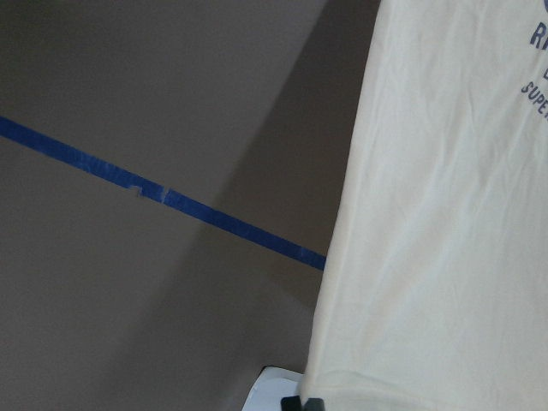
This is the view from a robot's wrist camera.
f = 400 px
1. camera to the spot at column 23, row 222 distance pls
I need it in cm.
Its depth is about 23.6 centimetres.
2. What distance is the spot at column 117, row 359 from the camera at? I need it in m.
0.263 metres or so.
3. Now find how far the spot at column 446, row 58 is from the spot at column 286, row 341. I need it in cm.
About 22.0 centimetres, straight-line.
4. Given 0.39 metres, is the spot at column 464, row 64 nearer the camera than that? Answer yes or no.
yes
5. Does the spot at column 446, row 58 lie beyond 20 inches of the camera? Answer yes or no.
no
